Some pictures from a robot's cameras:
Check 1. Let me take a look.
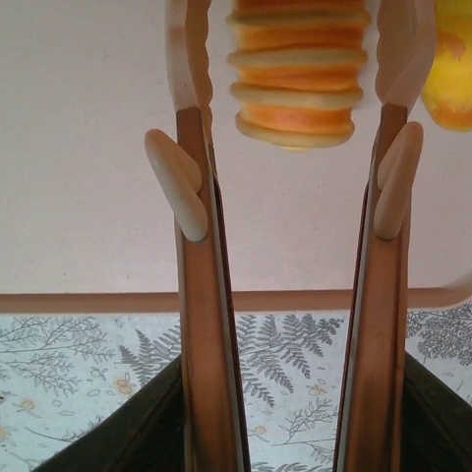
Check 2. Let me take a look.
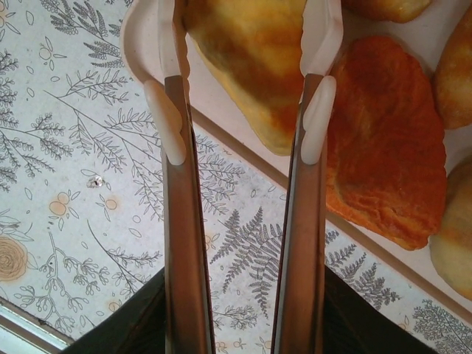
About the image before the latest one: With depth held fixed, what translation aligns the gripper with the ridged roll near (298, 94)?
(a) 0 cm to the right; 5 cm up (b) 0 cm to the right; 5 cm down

a

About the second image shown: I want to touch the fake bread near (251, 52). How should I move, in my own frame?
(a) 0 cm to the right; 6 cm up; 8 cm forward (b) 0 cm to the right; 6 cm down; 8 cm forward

a

